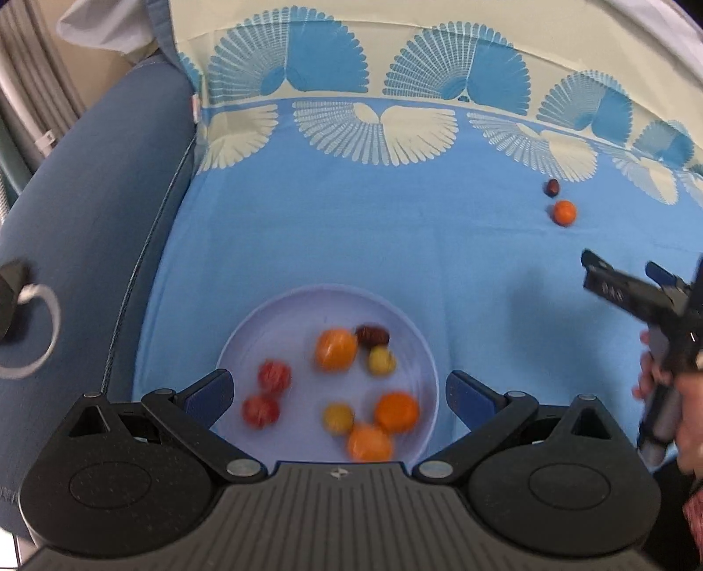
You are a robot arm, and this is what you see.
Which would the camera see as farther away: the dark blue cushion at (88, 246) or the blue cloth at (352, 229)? the blue cloth
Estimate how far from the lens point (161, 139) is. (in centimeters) ~35.7 centimeters
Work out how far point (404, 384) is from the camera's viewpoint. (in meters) ~0.280 meters
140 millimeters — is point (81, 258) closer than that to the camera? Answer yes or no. no
